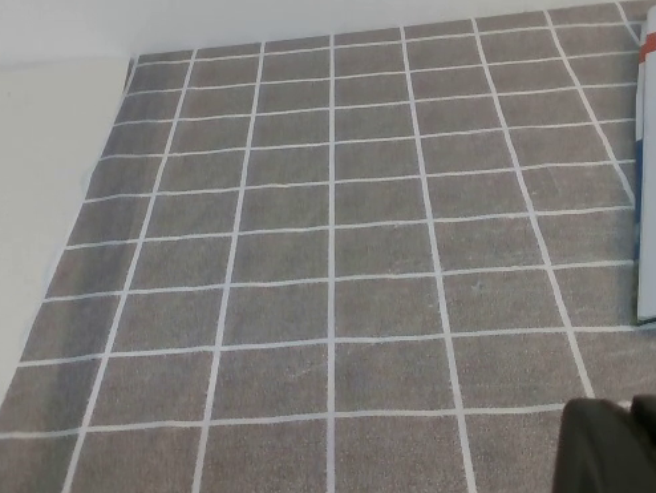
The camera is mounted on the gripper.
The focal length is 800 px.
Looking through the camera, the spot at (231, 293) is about 38.8 cm away.
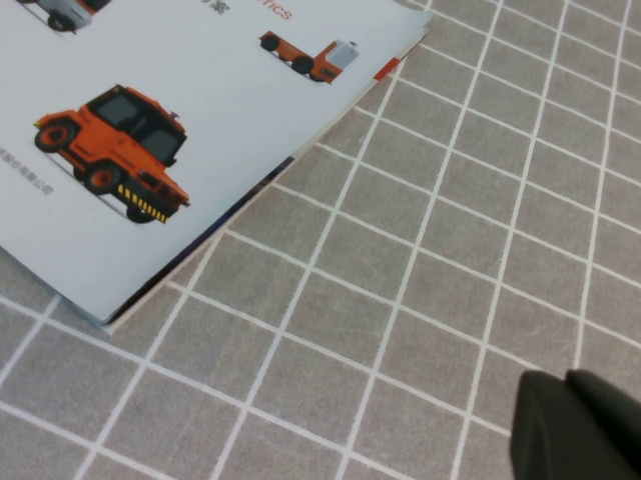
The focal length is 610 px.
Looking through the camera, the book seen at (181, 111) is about 33.7 cm away.
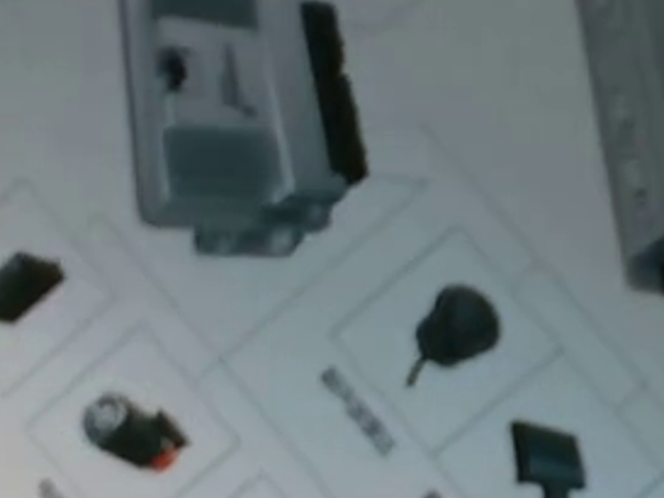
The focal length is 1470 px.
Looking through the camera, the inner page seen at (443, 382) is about 14.8 cm away.
